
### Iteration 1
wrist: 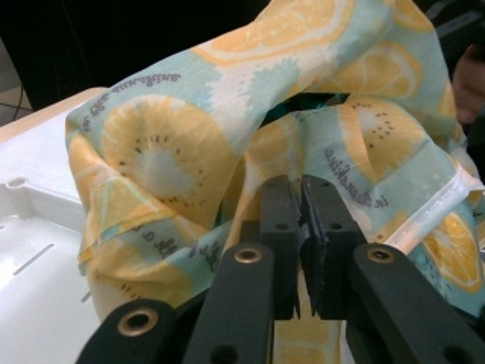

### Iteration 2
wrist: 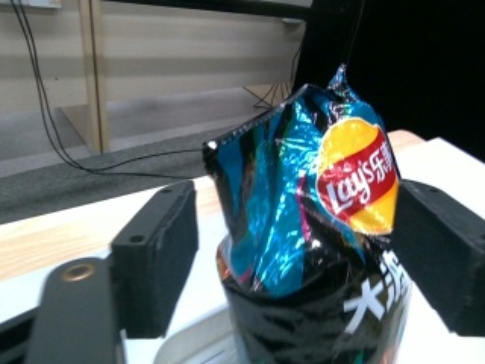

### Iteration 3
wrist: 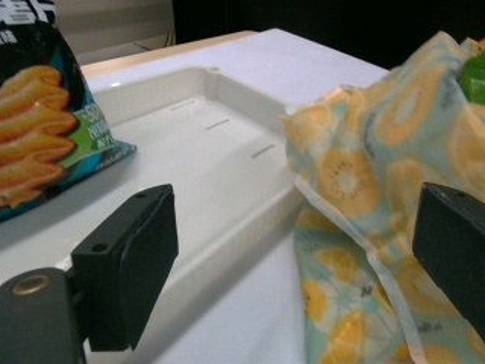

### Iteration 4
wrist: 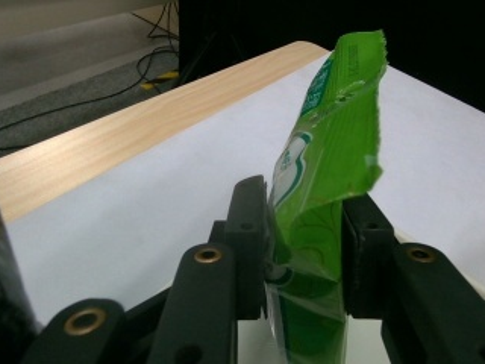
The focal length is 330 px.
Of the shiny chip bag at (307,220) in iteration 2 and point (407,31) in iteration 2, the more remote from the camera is point (407,31) in iteration 2.
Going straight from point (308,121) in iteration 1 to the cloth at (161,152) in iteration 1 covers 2 inches.
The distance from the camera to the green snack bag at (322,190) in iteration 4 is 3 inches.
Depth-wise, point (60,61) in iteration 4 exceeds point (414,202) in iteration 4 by 49 inches.
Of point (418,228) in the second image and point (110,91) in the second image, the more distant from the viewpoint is point (110,91) in the second image.
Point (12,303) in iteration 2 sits 9 inches from the camera.
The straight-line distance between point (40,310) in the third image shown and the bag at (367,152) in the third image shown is 7 inches.
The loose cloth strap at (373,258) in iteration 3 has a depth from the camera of 7 inches.
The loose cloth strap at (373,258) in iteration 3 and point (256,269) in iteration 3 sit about 3 inches from each other.
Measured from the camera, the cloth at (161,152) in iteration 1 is 4 inches away.
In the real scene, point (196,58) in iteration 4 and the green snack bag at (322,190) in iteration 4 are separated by 54 inches, point to point.
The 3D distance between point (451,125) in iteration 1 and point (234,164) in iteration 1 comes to 4 inches.
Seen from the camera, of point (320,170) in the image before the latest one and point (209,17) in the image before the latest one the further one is point (209,17) in the image before the latest one.
